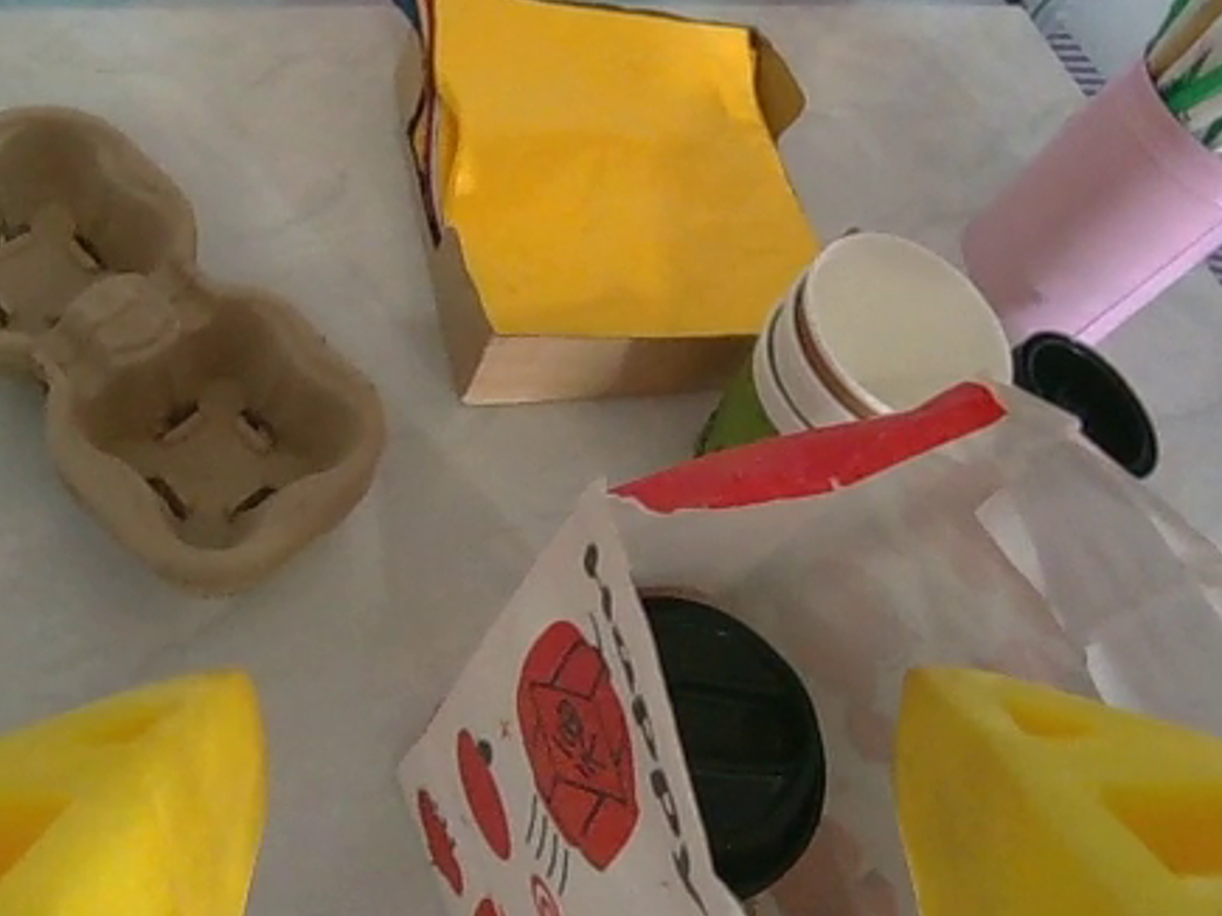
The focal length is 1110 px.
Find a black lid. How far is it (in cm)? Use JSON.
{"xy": [743, 709], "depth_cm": 32.3}
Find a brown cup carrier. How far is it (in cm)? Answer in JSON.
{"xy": [212, 428], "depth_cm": 43.9}
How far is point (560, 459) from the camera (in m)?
0.504
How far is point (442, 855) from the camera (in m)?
0.381
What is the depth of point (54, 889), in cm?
6.1
